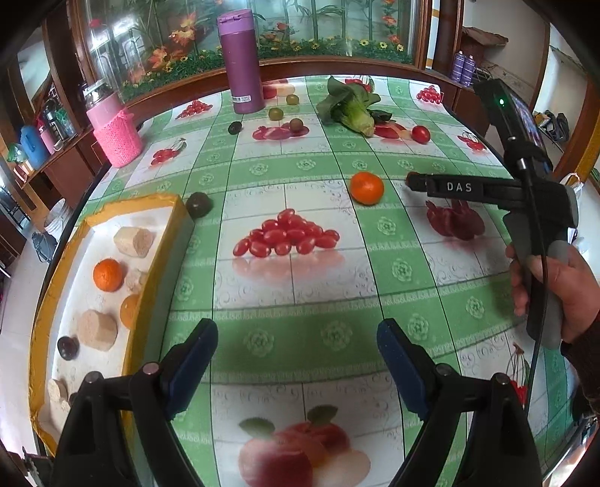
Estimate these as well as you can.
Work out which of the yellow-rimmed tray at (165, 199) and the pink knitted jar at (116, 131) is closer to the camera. The yellow-rimmed tray
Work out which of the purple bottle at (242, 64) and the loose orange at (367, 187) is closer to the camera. The loose orange
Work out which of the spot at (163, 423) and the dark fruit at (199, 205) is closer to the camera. The spot at (163, 423)
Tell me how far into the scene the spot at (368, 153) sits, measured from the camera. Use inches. 11.0 inches
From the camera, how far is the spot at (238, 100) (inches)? 13.8 inches
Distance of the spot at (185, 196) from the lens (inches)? 9.9 inches
